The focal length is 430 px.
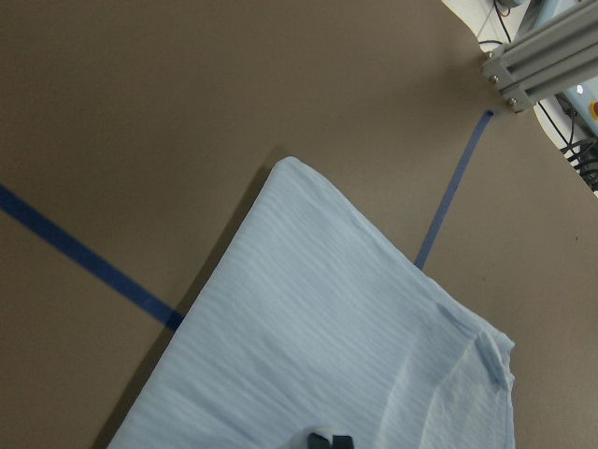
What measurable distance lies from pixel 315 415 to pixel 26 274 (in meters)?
0.197

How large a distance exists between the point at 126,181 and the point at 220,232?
6.5cm

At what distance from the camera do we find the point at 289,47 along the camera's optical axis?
0.342 meters

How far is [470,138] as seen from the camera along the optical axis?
0.435 m

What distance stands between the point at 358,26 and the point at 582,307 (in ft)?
1.275

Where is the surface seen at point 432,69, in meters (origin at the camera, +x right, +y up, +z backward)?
(0.129, 0.153, -0.424)

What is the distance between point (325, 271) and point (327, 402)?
91 mm

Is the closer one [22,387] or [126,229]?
[22,387]

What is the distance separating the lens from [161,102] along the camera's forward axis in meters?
0.283

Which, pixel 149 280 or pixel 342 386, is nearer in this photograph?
pixel 149 280

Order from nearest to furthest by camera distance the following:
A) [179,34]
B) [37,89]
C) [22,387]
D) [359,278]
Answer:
[22,387], [37,89], [179,34], [359,278]

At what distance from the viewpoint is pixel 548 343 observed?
440mm

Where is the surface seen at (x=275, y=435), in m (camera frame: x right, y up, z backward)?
(-0.016, -0.134, -0.279)

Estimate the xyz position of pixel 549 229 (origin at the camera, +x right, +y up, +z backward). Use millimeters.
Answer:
(276, -3, -478)

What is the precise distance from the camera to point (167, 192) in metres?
0.274

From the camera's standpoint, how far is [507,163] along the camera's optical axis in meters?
0.460

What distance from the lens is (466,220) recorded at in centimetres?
41.1

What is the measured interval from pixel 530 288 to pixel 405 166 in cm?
19.2

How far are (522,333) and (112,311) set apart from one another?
0.374 m

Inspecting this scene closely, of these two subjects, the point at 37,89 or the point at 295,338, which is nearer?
the point at 37,89

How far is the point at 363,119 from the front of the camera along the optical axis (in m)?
0.369

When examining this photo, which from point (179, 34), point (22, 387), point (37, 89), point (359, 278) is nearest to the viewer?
point (22, 387)

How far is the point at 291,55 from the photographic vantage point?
0.342 meters
